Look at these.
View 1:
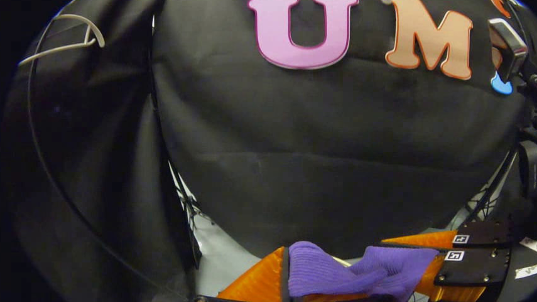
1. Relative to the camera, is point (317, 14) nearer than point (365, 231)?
Yes.
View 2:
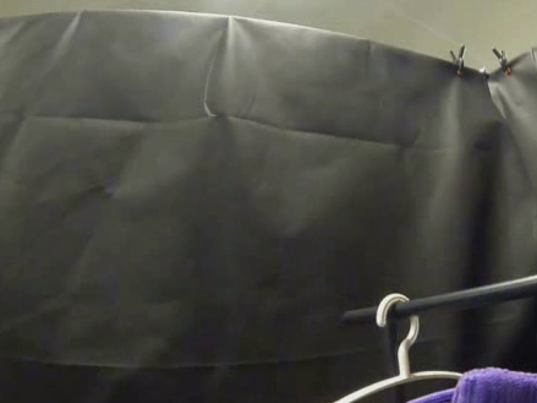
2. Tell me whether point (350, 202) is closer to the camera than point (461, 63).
Yes.
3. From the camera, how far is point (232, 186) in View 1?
Approximately 70.0 cm.
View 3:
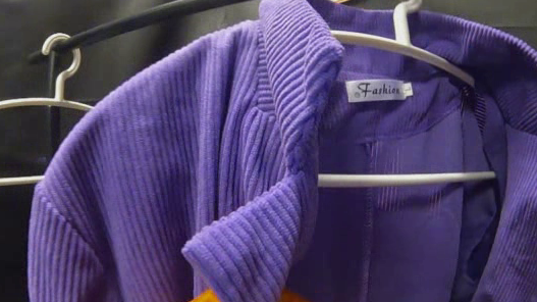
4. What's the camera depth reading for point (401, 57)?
Approximately 21.4 cm.
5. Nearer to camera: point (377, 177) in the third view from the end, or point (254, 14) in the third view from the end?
Point (254, 14) in the third view from the end.
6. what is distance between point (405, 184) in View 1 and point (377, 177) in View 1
Approximately 11.7 cm.
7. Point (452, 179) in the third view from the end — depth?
Approximately 49.0 cm.
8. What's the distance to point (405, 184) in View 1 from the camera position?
Approximately 57.3 cm.
